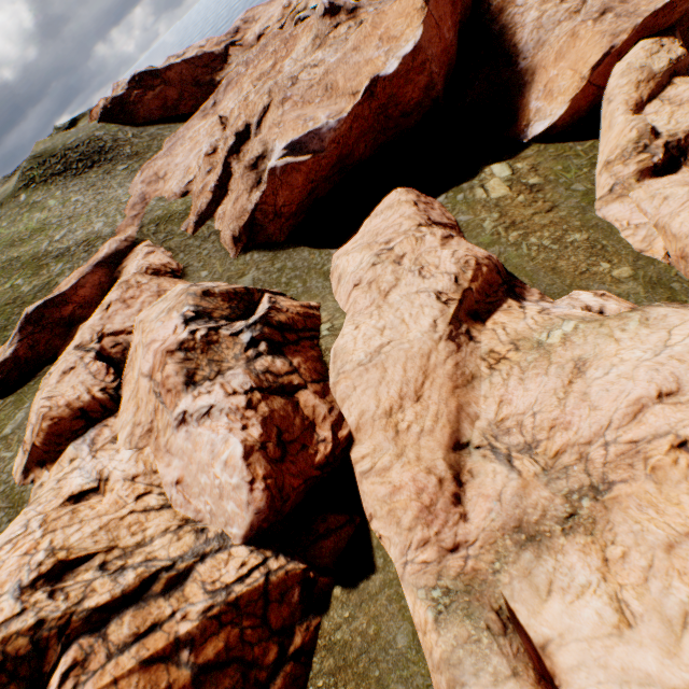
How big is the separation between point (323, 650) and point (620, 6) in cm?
4534

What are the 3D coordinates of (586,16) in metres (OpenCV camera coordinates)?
(19.15, -25.97, 27.30)

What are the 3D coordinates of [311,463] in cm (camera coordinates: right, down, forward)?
(-149, 541, 1566)

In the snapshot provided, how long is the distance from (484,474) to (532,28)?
40.4 m

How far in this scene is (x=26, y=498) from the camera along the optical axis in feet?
64.7

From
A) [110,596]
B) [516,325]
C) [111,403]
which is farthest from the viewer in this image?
[111,403]

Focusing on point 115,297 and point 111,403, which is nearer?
point 111,403

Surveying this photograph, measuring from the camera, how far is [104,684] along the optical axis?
1044cm

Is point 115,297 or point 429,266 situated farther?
point 115,297

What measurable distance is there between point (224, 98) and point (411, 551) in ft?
191

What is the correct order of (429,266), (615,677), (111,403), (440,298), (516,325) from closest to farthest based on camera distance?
(615,677) → (516,325) → (440,298) → (429,266) → (111,403)

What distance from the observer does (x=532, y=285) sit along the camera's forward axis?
2030cm

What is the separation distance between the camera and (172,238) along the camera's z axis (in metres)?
33.9

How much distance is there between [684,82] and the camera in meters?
22.6

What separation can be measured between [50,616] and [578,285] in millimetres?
27433

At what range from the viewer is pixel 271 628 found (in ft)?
41.6

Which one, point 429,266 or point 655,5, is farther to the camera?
point 655,5

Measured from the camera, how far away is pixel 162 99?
57.2 m

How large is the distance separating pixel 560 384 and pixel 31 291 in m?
44.5

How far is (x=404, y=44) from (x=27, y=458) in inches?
1591

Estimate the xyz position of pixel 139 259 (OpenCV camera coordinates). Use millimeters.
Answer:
(-18566, -7651, 31188)

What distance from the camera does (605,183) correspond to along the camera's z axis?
2269 centimetres

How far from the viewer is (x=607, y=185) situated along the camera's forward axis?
22.5 m
